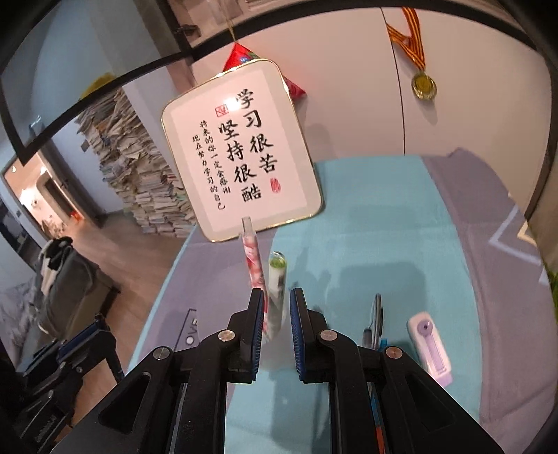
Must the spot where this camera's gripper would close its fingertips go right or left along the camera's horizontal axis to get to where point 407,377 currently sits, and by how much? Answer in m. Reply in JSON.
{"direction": "right", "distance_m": 0.044}

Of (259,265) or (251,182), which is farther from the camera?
(251,182)

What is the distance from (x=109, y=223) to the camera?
225.6 cm

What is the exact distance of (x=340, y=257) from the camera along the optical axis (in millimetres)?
248

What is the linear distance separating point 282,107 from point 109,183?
1.508 metres

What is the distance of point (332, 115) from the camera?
0.464m

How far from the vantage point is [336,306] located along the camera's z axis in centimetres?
21.1

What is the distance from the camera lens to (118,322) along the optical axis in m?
1.031

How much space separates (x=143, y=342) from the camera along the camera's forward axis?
25.1 centimetres

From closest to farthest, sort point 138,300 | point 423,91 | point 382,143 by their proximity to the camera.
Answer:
point 423,91 < point 382,143 < point 138,300

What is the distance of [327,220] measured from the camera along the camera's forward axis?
0.292 metres

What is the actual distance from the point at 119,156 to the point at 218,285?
3.775 feet

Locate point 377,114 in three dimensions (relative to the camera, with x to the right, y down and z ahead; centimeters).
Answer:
(24.5, -30.1, 41.9)

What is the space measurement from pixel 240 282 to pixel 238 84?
27.2 cm

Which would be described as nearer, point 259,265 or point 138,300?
point 259,265

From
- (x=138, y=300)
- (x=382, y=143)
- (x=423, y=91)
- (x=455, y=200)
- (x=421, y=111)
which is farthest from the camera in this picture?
(x=138, y=300)

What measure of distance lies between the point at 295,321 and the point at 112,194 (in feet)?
9.058

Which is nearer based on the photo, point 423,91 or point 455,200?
point 455,200

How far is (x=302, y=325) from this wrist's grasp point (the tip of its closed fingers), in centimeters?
4.5

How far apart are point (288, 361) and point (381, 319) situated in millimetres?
99

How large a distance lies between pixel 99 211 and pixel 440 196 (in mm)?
3829

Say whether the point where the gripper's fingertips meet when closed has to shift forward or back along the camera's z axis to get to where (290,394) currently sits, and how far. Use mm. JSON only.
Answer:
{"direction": "forward", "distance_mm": 35}

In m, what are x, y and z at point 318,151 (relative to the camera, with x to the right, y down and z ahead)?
(0.116, -0.244, 0.560)

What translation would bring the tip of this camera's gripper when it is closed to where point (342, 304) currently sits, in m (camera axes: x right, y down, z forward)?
(0.067, 0.032, 0.081)

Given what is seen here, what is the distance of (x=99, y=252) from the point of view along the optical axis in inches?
72.40

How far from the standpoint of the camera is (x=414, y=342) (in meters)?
0.150

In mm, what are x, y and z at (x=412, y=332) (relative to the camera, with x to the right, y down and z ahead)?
(123, 86, 154)
